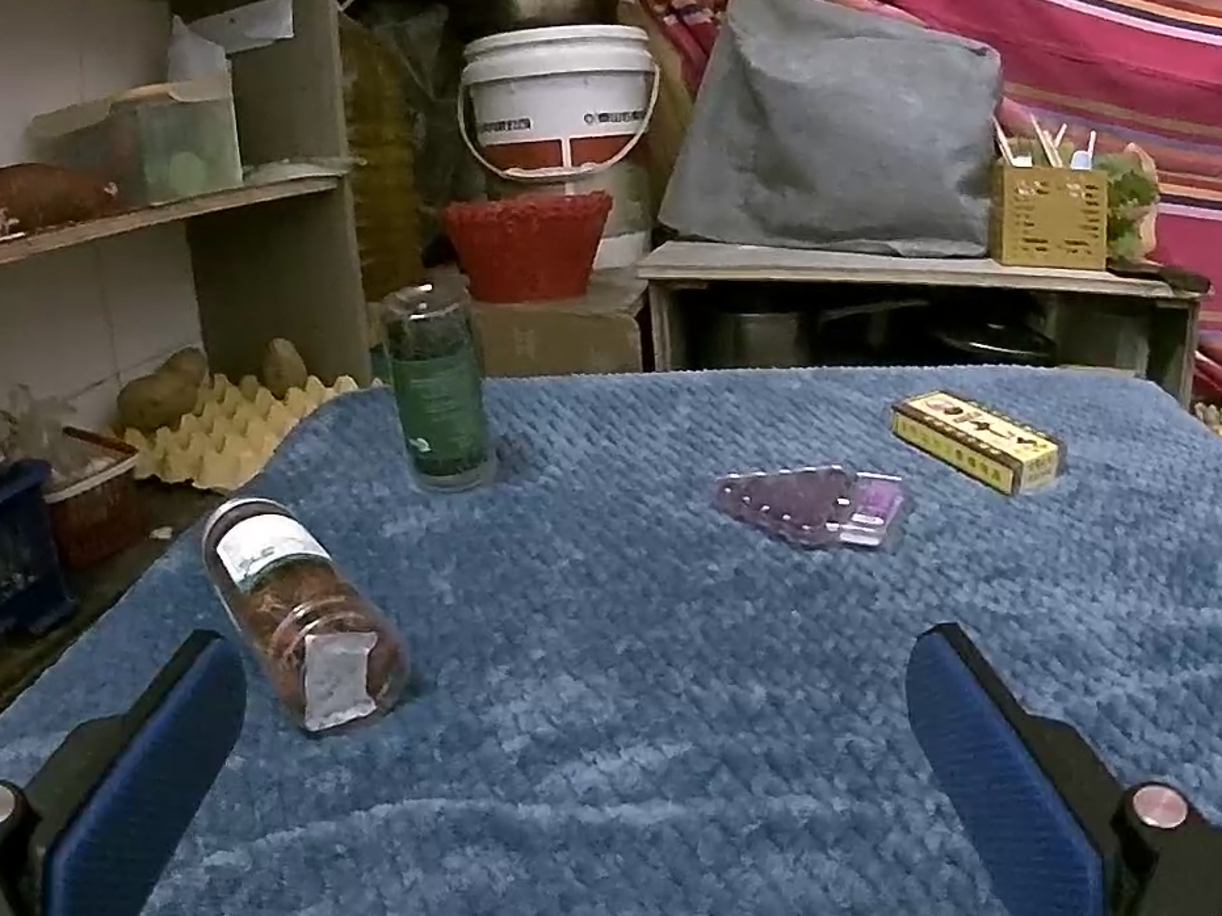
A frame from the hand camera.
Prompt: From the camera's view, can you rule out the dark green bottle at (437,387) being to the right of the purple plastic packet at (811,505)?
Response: Yes

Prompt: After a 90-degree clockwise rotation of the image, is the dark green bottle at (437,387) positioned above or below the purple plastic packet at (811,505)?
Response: Above

